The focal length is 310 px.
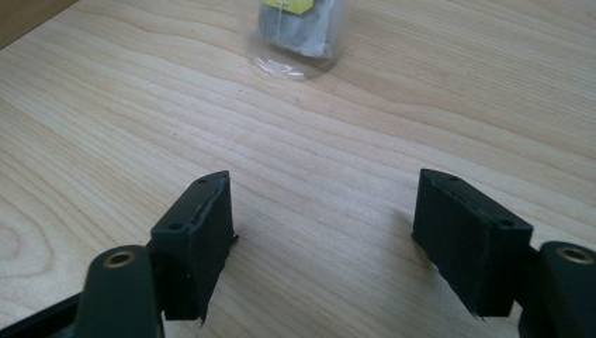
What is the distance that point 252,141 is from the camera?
0.126 metres

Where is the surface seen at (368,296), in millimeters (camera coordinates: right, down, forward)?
(22, 40, 95)

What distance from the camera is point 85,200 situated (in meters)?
0.112

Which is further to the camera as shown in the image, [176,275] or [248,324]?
[248,324]

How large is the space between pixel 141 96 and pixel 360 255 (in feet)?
0.383

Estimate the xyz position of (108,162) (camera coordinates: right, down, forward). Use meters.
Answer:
(-0.075, -0.002, 0.120)

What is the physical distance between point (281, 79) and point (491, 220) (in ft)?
0.354

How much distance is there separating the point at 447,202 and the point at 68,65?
0.583ft

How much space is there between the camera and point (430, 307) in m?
0.093

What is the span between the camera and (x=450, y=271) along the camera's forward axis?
0.243 ft

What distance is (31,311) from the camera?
0.093 meters

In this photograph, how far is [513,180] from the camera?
11.5 centimetres

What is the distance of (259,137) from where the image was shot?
0.127m

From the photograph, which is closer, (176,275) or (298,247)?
(176,275)

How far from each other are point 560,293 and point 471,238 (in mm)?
18

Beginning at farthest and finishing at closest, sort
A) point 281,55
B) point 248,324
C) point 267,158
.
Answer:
point 281,55, point 267,158, point 248,324

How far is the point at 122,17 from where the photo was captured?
0.169 metres

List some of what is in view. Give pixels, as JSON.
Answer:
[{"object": "glass", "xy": [298, 33]}]
